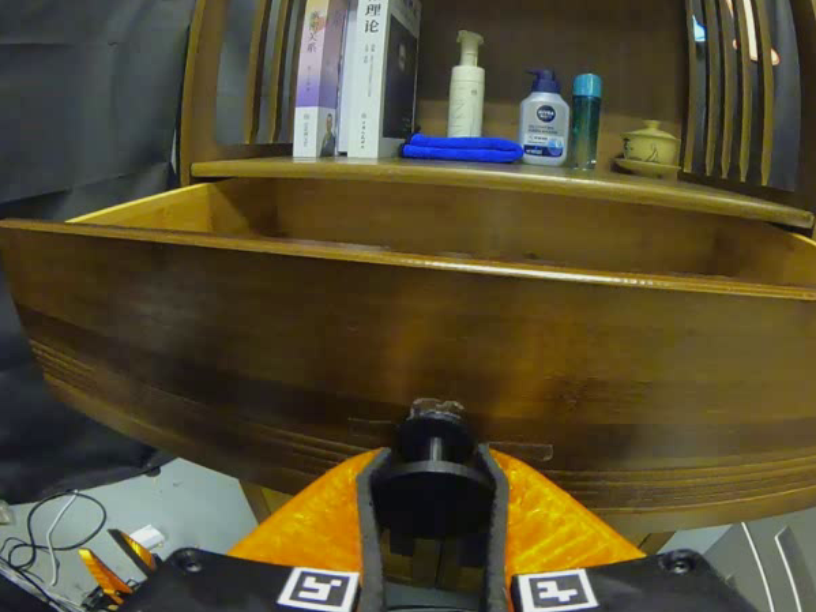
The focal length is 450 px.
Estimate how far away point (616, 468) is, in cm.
14.9
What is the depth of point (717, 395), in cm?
13.5
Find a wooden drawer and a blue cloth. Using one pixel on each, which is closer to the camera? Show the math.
Wooden drawer: at (710, 371), depth ≈ 13.1 cm
Blue cloth: at (455, 149), depth ≈ 46.0 cm
Comparison: 13.1 < 46.0
Answer: wooden drawer
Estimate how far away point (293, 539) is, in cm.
8.2
